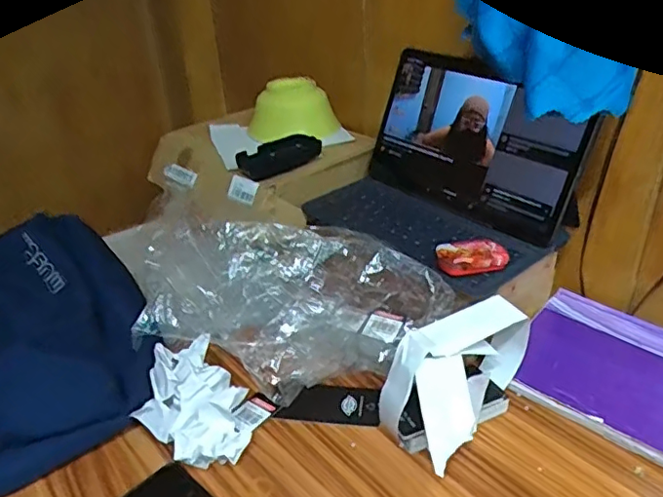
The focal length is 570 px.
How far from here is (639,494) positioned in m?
0.464

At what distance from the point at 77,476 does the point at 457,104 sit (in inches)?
21.88

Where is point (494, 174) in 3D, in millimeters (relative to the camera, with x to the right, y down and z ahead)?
(182, -82, 634)

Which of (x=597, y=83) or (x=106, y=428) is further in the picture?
(x=106, y=428)

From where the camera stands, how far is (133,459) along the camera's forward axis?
21.13 inches

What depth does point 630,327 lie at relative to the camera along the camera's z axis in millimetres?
611

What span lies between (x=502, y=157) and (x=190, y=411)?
0.421 meters

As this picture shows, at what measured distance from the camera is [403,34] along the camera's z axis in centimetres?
77.2

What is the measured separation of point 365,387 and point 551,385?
0.188 meters

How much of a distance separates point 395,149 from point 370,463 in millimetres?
395

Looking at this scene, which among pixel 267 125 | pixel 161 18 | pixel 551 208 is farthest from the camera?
pixel 161 18

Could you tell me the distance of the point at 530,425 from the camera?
53.0 cm

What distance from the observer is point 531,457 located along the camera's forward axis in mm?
503

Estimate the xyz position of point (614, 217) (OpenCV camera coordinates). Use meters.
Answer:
(0.301, -0.033, 0.603)

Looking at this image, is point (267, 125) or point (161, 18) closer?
point (267, 125)

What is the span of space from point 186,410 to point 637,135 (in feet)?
1.671

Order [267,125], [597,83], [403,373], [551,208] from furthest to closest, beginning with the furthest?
1. [267,125]
2. [551,208]
3. [403,373]
4. [597,83]

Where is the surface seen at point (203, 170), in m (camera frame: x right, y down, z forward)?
(-0.176, -0.108, 0.781)

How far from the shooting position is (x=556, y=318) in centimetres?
63.7

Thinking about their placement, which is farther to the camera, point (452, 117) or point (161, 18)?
point (161, 18)

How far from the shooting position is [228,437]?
498 millimetres

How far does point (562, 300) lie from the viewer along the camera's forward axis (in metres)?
0.649

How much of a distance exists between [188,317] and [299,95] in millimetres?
403
